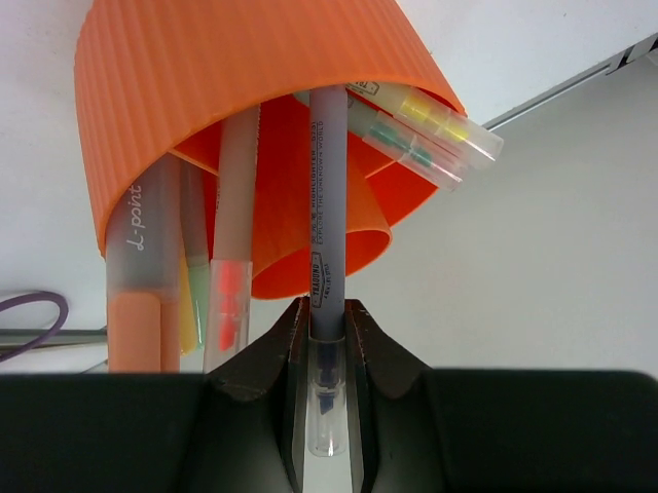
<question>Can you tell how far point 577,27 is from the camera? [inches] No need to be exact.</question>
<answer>11 inches.</answer>
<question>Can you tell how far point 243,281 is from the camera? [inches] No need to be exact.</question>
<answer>5 inches.</answer>
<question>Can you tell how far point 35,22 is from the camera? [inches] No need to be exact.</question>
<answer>6 inches.</answer>
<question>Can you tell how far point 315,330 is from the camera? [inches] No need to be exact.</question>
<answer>5 inches.</answer>
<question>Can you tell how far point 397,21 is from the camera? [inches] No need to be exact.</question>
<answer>5 inches.</answer>
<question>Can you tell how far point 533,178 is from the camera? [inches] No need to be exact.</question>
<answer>18 inches.</answer>
